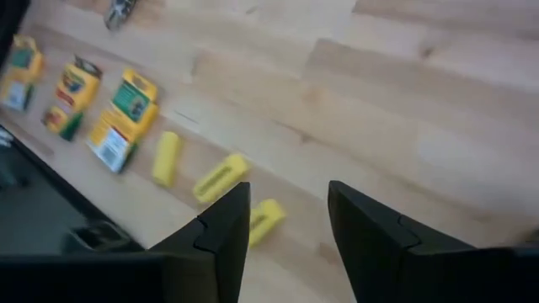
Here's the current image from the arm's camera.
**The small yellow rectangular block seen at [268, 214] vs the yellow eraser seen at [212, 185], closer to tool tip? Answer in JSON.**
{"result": "small yellow rectangular block"}

